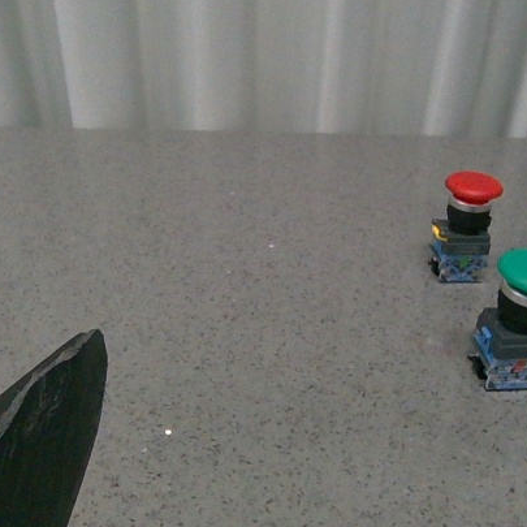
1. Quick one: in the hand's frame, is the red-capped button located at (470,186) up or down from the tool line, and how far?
Down: 8.4cm.
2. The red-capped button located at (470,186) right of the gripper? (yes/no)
Yes.
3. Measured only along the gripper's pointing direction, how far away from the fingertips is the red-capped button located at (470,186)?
24.5cm.
